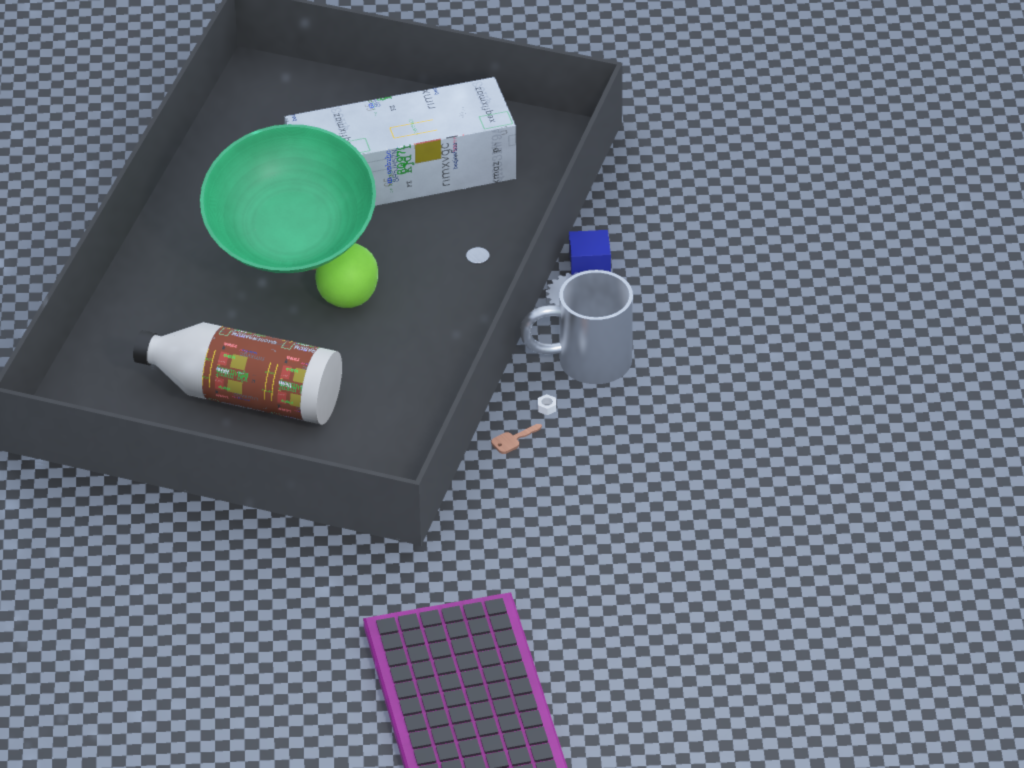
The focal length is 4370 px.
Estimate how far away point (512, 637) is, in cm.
371.7
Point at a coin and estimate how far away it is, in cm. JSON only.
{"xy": [477, 256], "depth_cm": 408.7}
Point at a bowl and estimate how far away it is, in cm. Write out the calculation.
Position in the image: (288, 198)
Opposite edges: (200, 198), (375, 198)
Span in pixels = 375 - 200 = 175 px
True span ≈ 16.1 cm
Distance = focal length * true span / span in pixels = 4370 * 16.1 / 175 = 402.0 cm
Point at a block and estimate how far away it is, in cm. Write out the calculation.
Position in the image: (589, 251)
Opposite edges: (569, 253), (609, 250)
Span in pixels = sqrt((609 - 569)^2 + (253 - 250)^2) = 40 px
True span ≈ 3.7 cm
Distance = focal length * true span / span in pixels = 4370 * 3.7 / 40 = 404.2 cm
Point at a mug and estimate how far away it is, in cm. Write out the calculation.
Position in the image: (589, 327)
Opposite edges: (520, 327), (632, 327)
Span in pixels = 632 - 520 = 112 px
True span ≈ 10.1 cm
Distance = focal length * true span / span in pixels = 4370 * 10.1 / 112 = 394.1 cm
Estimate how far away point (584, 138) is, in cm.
410.1
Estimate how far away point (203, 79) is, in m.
4.239
